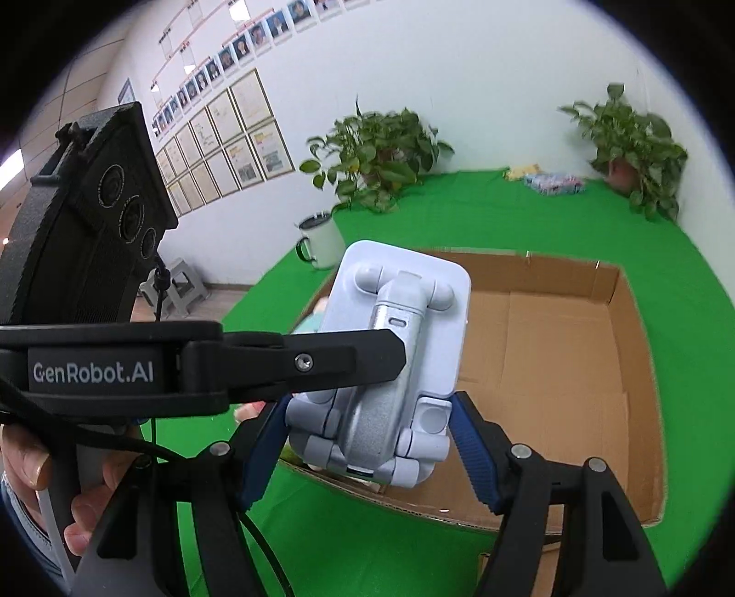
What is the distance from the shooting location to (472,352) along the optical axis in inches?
13.27

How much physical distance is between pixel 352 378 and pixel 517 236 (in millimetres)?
558

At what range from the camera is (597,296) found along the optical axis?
12.45 inches

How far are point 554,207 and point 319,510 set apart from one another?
787 millimetres

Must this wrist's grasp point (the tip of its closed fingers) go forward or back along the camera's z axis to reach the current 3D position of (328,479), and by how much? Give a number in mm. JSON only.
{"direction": "forward", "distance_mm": 81}

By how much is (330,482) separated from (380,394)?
6.20 inches

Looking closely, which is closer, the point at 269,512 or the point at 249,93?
the point at 269,512

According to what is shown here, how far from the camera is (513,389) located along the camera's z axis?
0.925 feet

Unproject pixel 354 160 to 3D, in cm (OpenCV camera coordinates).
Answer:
(-5.5, -50.7, 81.2)

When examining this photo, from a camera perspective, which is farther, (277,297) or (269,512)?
(277,297)

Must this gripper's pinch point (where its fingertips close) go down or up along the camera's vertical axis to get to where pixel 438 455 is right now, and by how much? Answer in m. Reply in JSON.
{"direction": "down", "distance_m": 0.022}

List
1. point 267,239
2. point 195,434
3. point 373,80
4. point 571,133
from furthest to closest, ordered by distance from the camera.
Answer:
point 267,239, point 373,80, point 571,133, point 195,434

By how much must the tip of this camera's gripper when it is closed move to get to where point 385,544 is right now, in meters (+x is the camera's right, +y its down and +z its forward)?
(0.012, 0.180, 0.073)

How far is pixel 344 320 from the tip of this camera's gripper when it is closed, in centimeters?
3.7

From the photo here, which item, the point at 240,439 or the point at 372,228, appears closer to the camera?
the point at 240,439

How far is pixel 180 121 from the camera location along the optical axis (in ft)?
3.82

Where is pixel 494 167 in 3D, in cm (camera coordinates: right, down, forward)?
(46.1, -55.6, 87.5)

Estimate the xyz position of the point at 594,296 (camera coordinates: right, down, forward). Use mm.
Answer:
(330, -29, 319)

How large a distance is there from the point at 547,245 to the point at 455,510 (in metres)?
0.49

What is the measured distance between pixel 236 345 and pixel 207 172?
6.416 ft

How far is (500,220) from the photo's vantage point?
0.58 metres

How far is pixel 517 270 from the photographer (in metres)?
0.36

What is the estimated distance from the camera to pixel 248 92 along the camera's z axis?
3.133 ft

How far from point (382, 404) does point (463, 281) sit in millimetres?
70

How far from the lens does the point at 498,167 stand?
868mm

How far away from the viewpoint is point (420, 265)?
134 mm

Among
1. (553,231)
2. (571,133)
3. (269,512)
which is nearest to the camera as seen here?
(269,512)
